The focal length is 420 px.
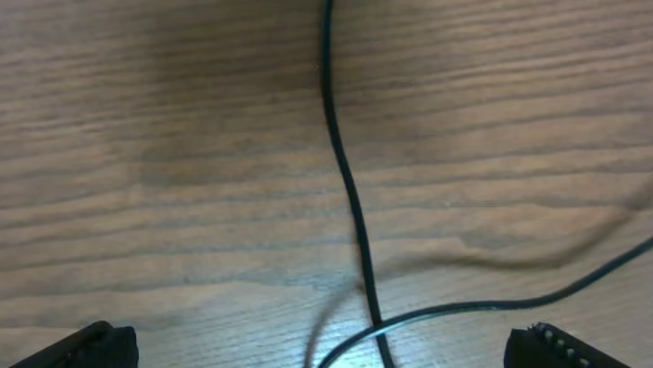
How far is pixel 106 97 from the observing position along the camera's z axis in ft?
0.641

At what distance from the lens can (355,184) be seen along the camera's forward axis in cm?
20.6

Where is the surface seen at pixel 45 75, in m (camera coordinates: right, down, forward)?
(-0.130, -0.050, 0.193)

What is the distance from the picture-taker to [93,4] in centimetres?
19.5

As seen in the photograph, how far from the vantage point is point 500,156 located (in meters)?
0.214

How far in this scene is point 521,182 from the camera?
8.46 inches

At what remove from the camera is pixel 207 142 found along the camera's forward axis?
0.655ft

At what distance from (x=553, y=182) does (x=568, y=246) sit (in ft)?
0.115

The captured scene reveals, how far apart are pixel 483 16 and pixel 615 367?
186 mm

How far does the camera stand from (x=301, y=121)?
20.4cm

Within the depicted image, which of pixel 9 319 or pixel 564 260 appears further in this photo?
pixel 564 260

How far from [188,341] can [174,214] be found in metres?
0.062

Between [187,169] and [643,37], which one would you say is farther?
[643,37]

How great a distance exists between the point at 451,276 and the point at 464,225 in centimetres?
2.6

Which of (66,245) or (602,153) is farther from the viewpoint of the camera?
(602,153)

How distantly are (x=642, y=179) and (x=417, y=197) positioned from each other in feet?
0.407

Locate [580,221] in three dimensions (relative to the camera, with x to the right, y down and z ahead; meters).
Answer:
(0.133, 0.020, 0.218)

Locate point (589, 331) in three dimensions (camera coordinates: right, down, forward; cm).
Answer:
(14.0, 7.8, 21.8)

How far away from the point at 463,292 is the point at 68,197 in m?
0.198

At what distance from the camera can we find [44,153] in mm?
192

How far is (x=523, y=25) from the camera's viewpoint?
0.708 ft
